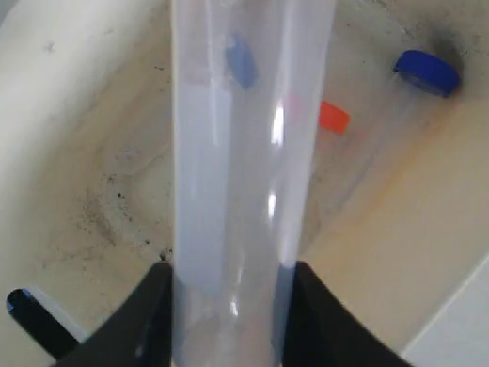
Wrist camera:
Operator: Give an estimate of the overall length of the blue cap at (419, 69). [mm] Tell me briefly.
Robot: Roughly 36 millimetres at its longest.
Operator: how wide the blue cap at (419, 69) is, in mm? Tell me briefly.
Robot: Just about 19 millimetres.
